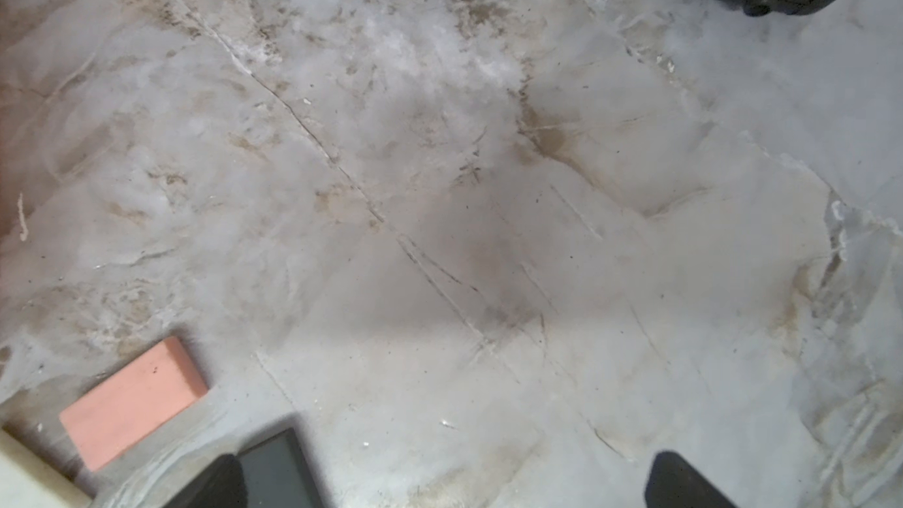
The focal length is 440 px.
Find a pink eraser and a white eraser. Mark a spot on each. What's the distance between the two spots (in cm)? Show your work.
Pink eraser: pixel (151, 390), depth ≈ 16.4 cm
White eraser: pixel (3, 492), depth ≈ 15.8 cm
Difference in the image plane ≈ 5.8 cm
Depth difference = 16.4 − 15.8 = 0.6 cm
Total distance = √(difference in the image plane² + depth difference²) = √(5.8² + 0.6²) = 5.8 cm
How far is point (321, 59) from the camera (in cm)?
18.7
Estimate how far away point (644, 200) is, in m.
0.190
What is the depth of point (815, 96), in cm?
19.8
